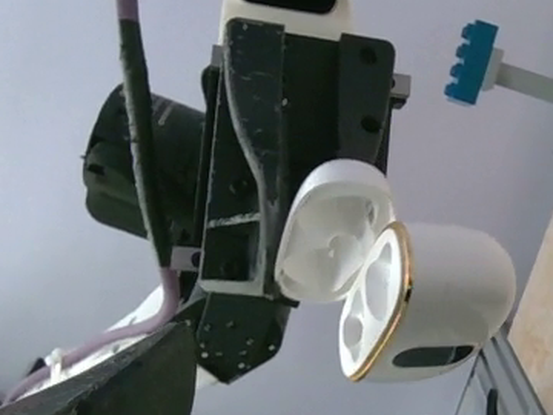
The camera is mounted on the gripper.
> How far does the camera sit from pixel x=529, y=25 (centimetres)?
68.3
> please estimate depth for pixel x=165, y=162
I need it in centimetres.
32.4
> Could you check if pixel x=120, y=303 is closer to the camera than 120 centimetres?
yes
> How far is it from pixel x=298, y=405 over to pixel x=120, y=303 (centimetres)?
24.5
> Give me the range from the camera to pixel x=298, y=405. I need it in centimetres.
82.3
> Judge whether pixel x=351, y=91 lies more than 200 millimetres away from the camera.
yes
